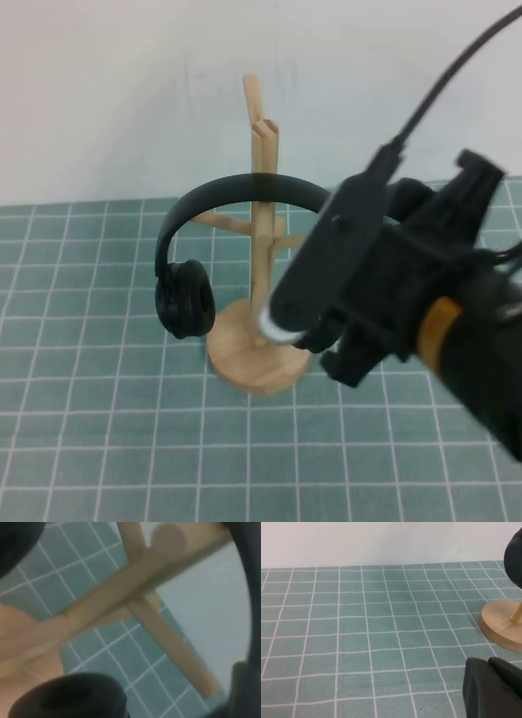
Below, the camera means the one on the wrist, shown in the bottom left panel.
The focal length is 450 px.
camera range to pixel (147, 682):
51.9 cm
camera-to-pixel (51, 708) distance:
24.9 cm
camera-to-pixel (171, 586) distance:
57.5 cm
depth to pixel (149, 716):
50.0 cm
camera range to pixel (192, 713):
54.7 cm
